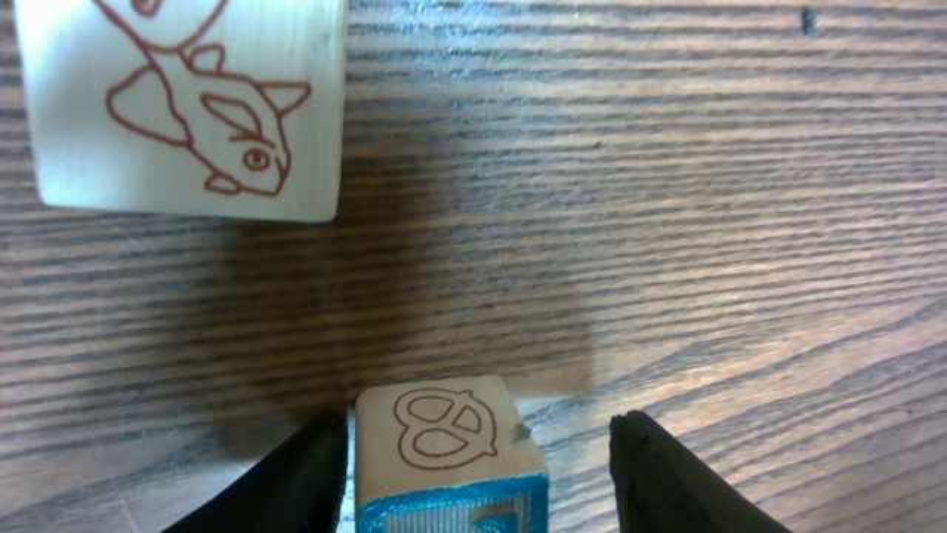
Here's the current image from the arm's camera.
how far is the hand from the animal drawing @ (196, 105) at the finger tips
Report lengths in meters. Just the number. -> 0.074
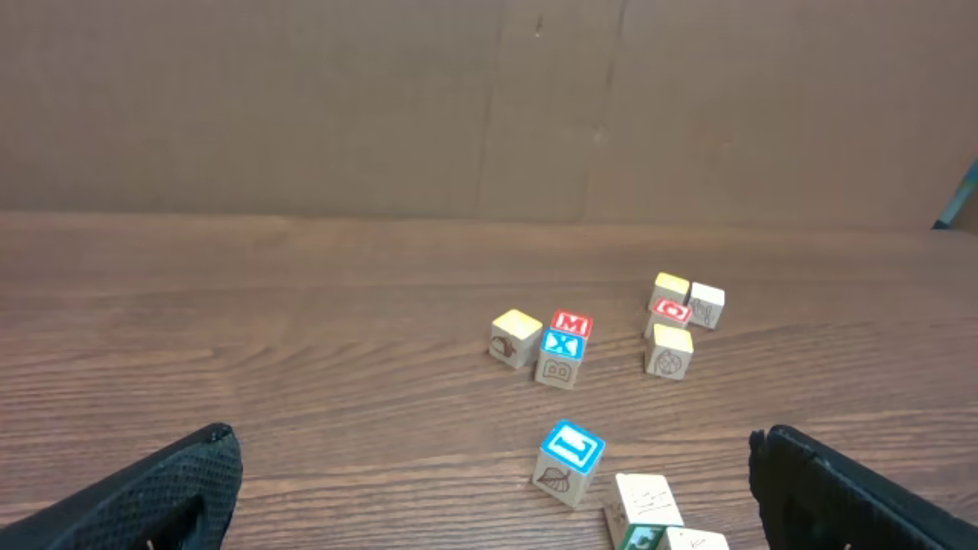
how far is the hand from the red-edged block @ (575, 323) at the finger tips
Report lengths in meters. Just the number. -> 0.311
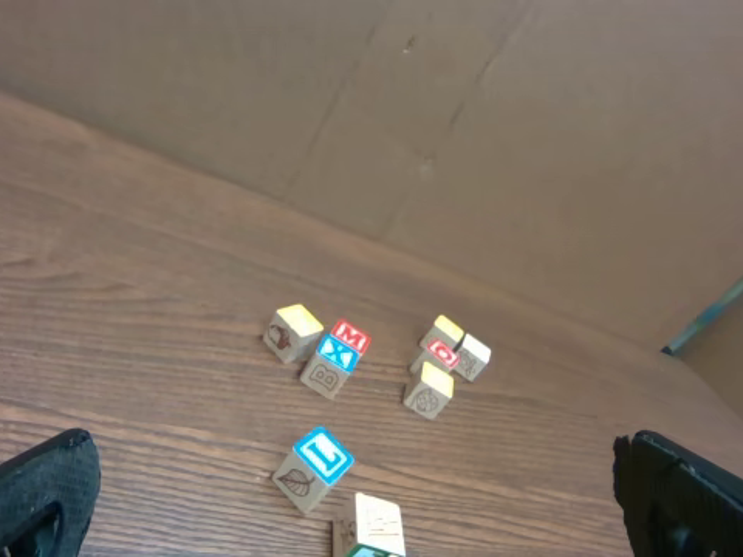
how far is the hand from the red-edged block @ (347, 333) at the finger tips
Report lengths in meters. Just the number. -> 0.309
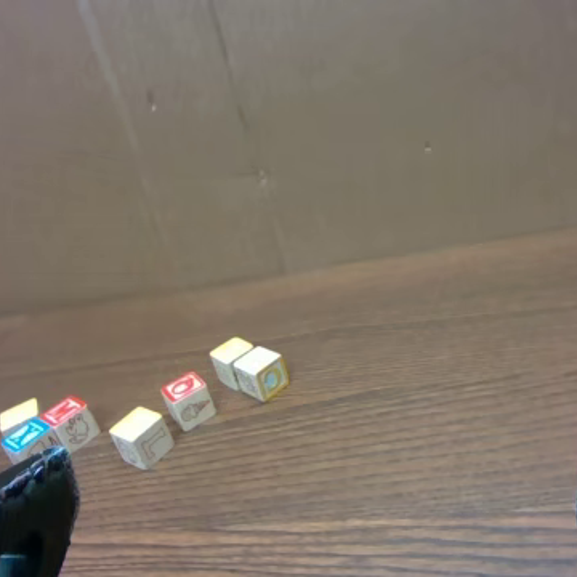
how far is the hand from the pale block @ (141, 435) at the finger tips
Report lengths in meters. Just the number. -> 0.322
